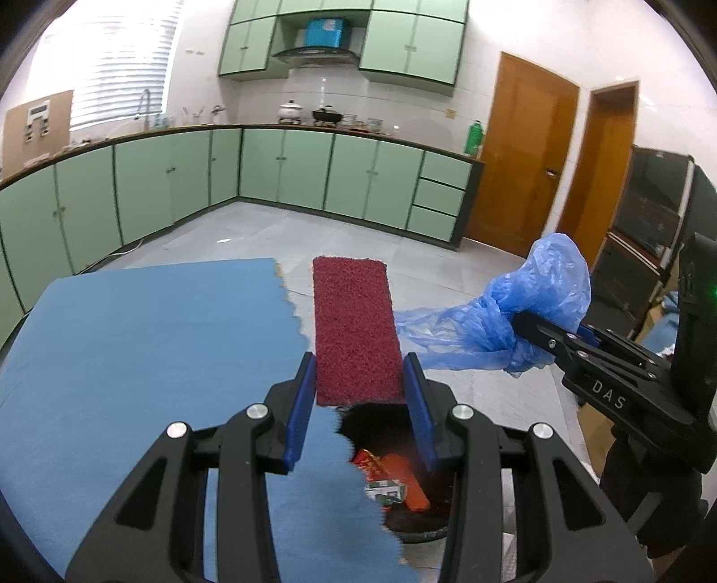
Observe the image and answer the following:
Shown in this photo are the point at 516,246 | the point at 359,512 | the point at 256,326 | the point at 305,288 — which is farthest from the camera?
the point at 516,246

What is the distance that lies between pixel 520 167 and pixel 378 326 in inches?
110.90

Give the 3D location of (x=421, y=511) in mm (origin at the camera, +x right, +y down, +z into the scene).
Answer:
(133, 485, 465)

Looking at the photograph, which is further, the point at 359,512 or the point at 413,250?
the point at 413,250

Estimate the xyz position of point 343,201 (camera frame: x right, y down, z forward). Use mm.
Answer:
(-156, -774, 2204)

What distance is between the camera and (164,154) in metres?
1.323

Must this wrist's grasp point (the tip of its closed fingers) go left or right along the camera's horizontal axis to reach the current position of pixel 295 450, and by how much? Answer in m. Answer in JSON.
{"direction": "left", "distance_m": 0.020}

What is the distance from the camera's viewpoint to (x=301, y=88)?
2199 millimetres

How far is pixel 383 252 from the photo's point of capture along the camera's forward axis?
74.44 inches

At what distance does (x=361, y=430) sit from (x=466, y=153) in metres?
2.195

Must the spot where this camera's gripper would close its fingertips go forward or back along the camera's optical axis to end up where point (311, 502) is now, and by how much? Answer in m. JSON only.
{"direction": "forward", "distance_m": 0.046}

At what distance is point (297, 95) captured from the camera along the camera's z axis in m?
2.247

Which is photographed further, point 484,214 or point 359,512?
point 484,214

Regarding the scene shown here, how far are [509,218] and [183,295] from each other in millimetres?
2806

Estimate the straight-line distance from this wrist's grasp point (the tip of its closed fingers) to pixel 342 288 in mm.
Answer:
41

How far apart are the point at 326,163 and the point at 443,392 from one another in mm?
2291

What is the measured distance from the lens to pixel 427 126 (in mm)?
2181

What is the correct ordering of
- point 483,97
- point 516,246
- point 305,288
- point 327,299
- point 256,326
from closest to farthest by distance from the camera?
point 327,299
point 256,326
point 305,288
point 483,97
point 516,246

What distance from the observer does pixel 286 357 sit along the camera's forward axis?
12.04 inches

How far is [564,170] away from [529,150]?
1.436ft

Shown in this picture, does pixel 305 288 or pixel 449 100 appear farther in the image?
pixel 449 100

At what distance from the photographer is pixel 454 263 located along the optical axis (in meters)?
1.981

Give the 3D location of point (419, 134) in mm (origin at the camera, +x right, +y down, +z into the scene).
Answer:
(535, -1500, 2239)

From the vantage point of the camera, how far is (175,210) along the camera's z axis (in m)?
1.639

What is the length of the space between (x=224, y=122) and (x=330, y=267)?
10.437ft

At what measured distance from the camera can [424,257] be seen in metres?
1.966

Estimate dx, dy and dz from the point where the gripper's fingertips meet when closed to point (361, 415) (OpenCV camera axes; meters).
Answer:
(-0.001, 0.211, 0.394)
